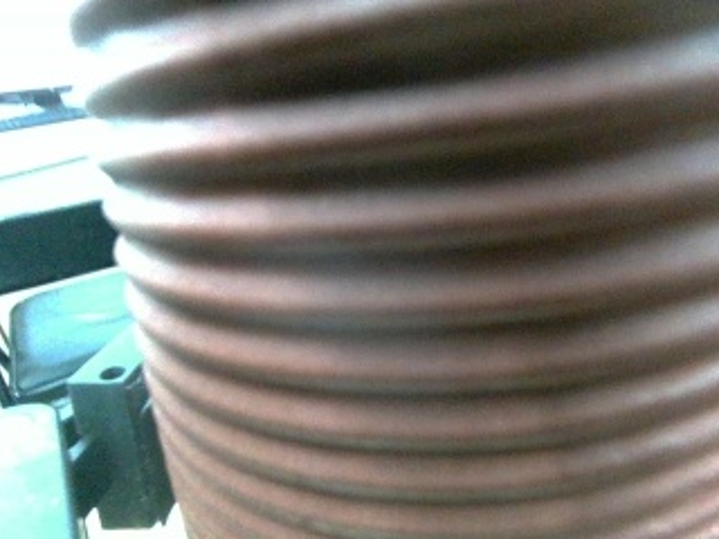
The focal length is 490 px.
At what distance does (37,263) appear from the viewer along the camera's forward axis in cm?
88.2

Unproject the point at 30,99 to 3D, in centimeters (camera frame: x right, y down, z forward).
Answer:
(-99.5, -51.5, 151.7)

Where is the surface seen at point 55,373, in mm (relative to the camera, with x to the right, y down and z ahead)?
(-597, 206, 982)

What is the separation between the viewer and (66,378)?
97.4 centimetres

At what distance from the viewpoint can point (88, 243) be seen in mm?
899

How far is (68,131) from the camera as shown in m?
1.435

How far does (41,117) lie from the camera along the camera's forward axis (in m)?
1.485

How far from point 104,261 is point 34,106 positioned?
91.1cm

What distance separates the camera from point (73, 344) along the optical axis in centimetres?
105.0

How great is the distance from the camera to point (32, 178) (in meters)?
1.317

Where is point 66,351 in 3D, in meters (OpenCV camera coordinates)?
(-0.605, 0.170, 1.033)

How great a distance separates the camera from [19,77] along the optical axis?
1.476 metres

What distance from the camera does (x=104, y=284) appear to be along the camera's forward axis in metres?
1.254
